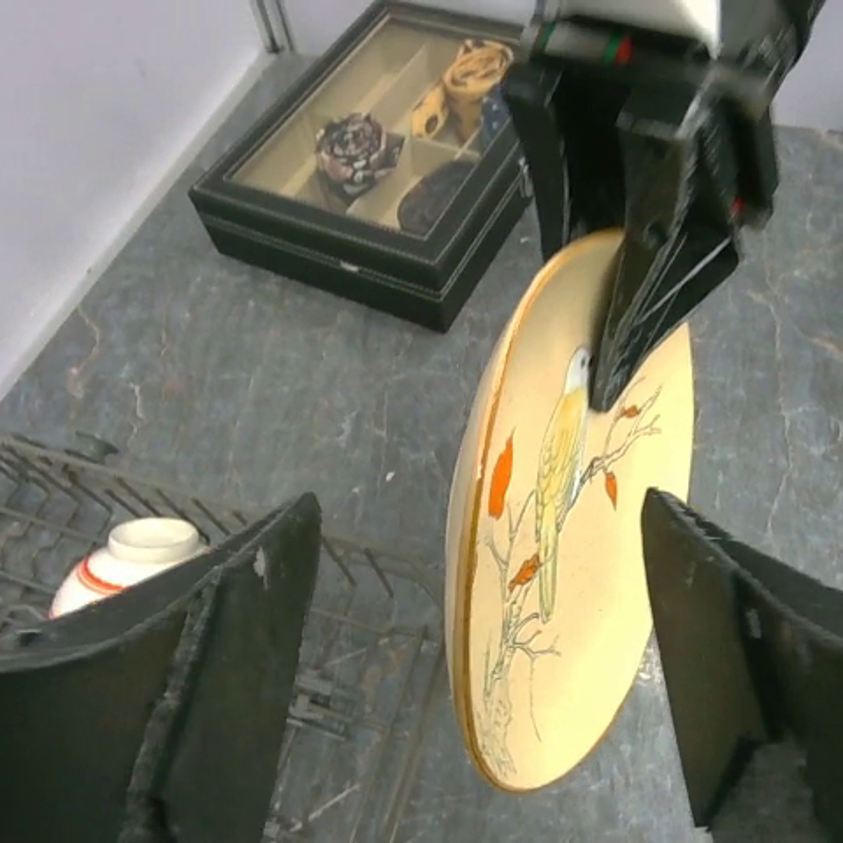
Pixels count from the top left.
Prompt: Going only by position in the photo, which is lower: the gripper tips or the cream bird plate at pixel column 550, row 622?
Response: the cream bird plate at pixel column 550, row 622

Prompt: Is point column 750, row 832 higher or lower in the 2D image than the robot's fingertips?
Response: lower

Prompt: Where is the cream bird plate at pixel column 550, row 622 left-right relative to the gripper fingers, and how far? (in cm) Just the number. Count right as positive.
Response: 2.6

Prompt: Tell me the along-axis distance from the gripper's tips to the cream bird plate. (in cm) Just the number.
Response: 3.1

